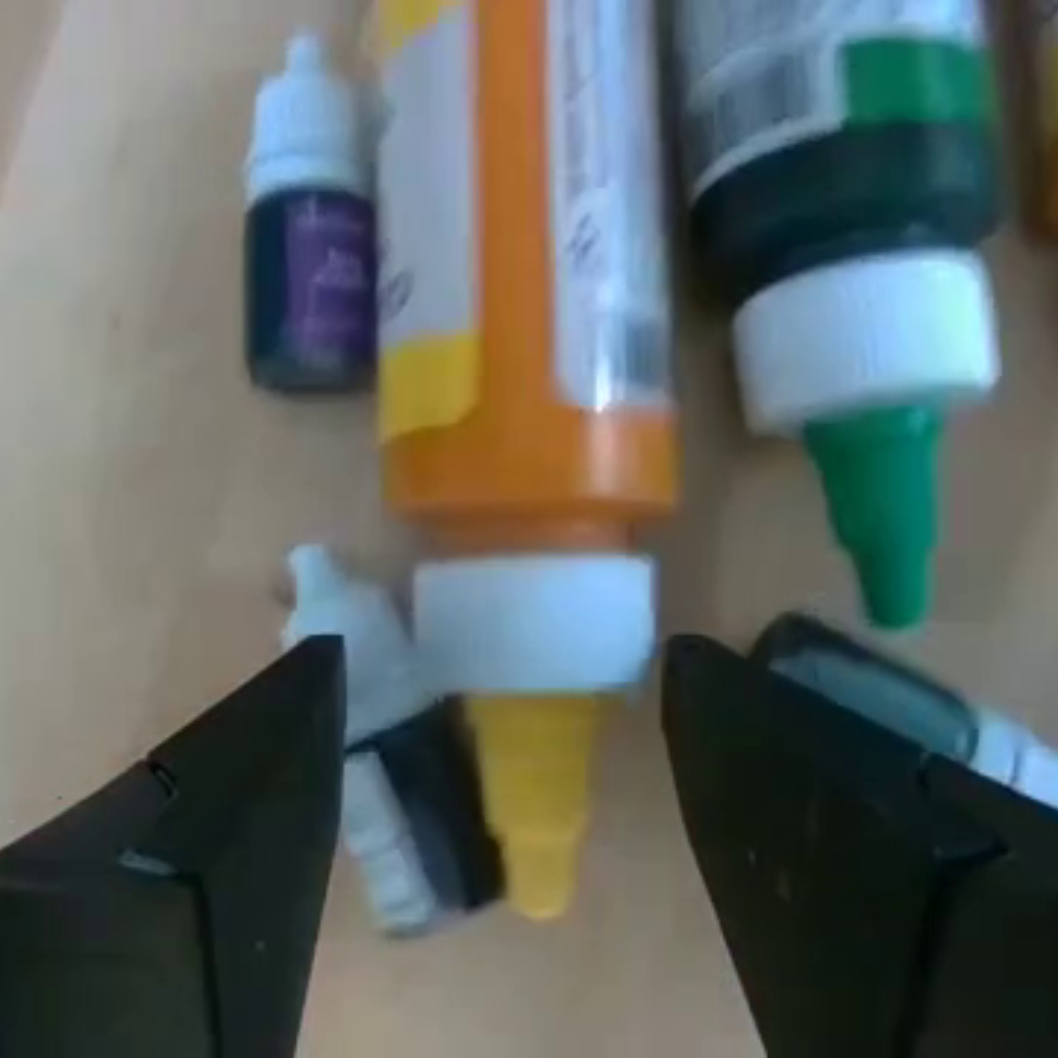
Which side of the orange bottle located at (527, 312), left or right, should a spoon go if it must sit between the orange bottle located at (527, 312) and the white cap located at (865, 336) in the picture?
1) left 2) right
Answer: 2) right
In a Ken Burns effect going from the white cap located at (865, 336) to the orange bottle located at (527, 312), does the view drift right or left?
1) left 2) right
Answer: 1) left
